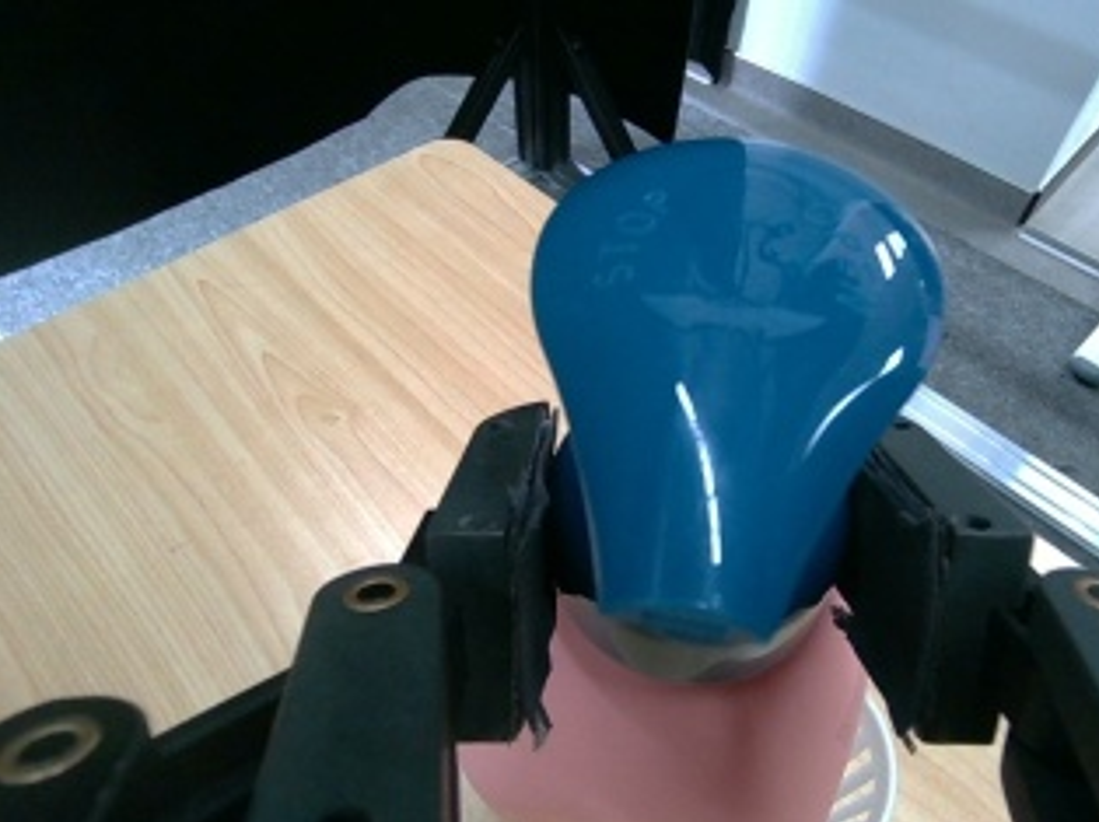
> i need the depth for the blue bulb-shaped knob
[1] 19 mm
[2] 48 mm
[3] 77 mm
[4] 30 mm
[3] 77 mm
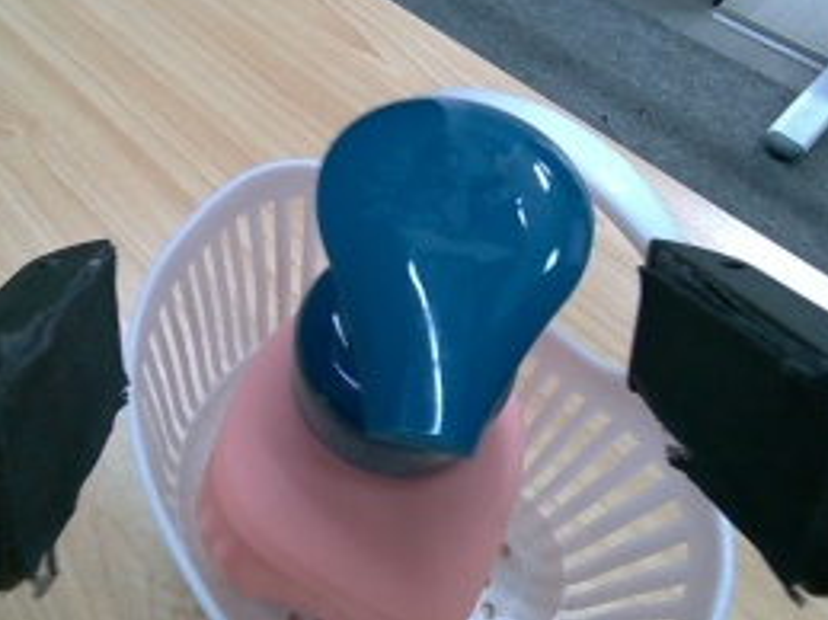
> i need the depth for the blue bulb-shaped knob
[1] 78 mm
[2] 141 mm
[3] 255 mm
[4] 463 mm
[1] 78 mm
